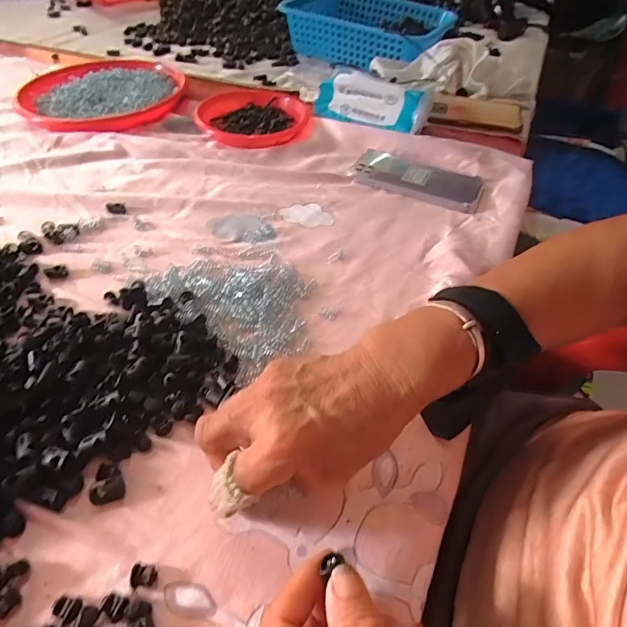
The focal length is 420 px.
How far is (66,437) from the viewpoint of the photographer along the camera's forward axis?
0.280m

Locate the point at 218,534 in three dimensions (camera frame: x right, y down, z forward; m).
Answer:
(-0.057, 0.134, 0.254)

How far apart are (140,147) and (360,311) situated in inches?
15.88

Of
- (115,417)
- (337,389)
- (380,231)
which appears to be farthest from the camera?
(380,231)

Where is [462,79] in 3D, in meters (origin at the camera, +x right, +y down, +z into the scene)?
(0.261, -0.410, 0.734)

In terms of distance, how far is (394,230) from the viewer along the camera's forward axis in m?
0.466

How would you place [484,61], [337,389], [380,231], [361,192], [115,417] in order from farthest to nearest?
[484,61] → [361,192] → [380,231] → [115,417] → [337,389]

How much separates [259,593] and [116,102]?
0.701 metres

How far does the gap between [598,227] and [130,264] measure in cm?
40.2

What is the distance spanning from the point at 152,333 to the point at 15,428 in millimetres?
108

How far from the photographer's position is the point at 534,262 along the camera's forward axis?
27.6cm

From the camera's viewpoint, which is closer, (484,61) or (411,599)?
(411,599)

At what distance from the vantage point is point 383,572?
0.789 feet

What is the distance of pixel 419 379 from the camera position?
23.7 cm

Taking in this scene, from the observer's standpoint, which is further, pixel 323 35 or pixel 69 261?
pixel 323 35

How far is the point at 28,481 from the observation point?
25.7 centimetres

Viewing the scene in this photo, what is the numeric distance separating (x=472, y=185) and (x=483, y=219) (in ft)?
0.229

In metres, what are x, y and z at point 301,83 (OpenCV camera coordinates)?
(-0.021, -0.417, 0.758)

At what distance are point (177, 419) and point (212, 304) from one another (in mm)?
110

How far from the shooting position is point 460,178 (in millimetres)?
543

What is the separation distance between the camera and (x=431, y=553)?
252mm

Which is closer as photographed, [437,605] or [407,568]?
[407,568]

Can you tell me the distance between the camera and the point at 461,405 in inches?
11.45
